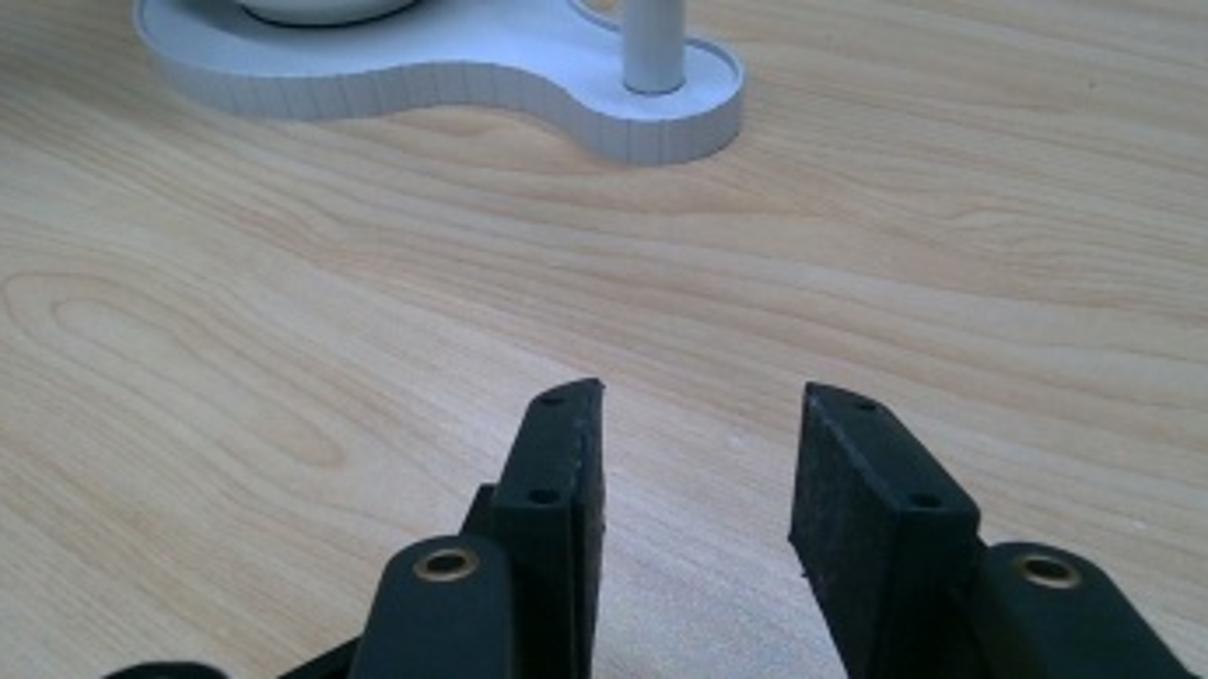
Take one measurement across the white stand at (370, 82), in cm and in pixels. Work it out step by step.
Real size ≈ 20.2 cm
Edges: (169, 82), (744, 82)
Size in the image = 744 - 169 = 575 px
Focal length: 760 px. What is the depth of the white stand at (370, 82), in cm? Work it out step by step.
Distance = focal length * real size / size in the image = 760 * 20.2 / 575 = 26.7 cm
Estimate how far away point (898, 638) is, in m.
0.077
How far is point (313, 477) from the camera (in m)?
0.163
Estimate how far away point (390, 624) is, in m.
0.062
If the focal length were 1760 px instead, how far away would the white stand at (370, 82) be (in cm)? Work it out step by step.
Distance = focal length * real size / size in the image = 1760 * 20.2 / 575 = 61.8 cm
